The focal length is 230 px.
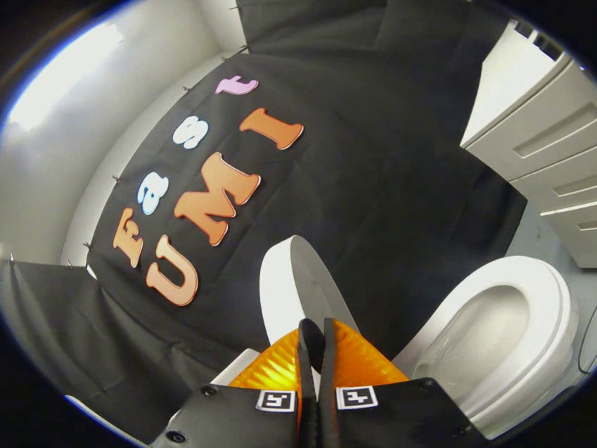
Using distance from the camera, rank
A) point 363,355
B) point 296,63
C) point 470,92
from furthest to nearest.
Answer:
1. point 296,63
2. point 470,92
3. point 363,355

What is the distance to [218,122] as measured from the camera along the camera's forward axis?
107.2 cm

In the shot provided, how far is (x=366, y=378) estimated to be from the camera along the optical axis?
76mm

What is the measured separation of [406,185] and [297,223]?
0.482 metres

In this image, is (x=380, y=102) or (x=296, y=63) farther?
(x=296, y=63)

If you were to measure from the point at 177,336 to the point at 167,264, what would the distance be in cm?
45.6

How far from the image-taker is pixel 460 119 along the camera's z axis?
0.768m

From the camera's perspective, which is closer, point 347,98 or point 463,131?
point 463,131

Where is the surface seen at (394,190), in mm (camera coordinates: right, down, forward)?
(384, -160, 861)

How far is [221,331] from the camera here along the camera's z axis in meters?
0.934

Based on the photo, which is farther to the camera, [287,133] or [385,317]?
[287,133]

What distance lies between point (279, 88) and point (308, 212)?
831 mm

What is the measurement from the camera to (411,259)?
811mm

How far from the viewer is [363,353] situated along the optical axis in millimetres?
98

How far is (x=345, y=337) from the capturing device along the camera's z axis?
4.61 inches

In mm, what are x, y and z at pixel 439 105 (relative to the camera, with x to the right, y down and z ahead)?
(642, -656, 799)

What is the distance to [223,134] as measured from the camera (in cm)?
104.9

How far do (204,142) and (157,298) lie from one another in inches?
38.34

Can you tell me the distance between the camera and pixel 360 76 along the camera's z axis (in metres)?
0.921

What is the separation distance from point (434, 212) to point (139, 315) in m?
1.630

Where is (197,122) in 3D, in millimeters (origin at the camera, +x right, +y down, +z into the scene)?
(-576, -656, 1096)

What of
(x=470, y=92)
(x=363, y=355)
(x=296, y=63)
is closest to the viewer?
(x=363, y=355)

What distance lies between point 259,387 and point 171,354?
130.3 cm
